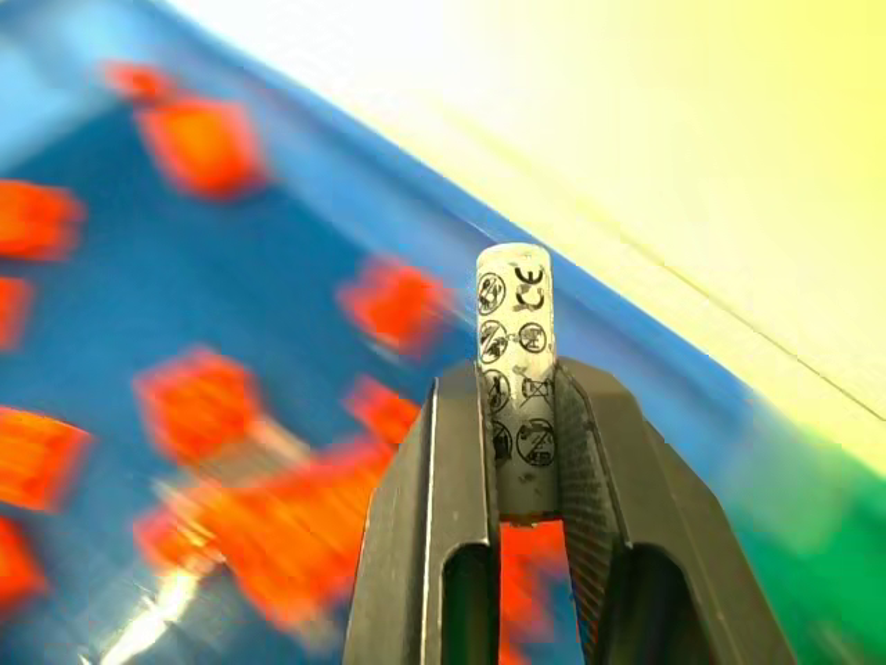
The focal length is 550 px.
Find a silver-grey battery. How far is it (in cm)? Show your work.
Location: (515, 287)
Edges: (514, 244), (520, 522)
Size in pixels = √((520 - 514)² + (522 - 244)²) = 278 px
Actual size ≈ 4.8 cm
Depth = focal length · actual size / size in pixels = 550 · 4.8 / 278 = 9.5 cm
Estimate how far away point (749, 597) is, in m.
0.056
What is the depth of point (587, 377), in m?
0.082
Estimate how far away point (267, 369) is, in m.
0.201
